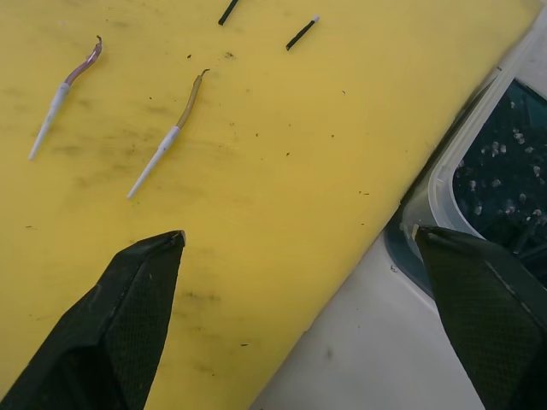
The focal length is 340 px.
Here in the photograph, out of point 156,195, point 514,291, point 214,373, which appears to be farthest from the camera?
point 156,195

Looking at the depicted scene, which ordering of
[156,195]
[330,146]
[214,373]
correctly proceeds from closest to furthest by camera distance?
[214,373] → [156,195] → [330,146]

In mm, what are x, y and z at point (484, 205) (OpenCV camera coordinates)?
(130, 1, 201)

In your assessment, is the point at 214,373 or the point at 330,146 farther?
the point at 330,146

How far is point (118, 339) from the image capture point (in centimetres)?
6.1

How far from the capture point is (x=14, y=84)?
0.168 metres

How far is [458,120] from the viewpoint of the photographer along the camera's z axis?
8.69 inches

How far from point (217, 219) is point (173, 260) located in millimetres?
68

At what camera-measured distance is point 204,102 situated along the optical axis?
0.187 metres

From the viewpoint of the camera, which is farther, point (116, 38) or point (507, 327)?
point (116, 38)

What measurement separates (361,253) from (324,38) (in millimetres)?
149

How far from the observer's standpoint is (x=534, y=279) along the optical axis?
65 mm

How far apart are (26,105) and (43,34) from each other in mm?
49

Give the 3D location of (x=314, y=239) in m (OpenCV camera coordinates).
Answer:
(0.022, 0.018, 0.168)

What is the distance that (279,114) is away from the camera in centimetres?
19.4

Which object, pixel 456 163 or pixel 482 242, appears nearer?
pixel 482 242

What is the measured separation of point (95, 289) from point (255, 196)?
0.108m

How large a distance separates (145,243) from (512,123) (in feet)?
0.837

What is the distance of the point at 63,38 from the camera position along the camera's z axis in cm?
18.5

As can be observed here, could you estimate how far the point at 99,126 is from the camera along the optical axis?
0.553ft

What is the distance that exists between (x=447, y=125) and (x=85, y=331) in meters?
0.229

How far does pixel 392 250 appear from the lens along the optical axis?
0.599 ft

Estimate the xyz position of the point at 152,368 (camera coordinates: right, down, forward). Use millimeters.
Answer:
(-27, 38, 77)
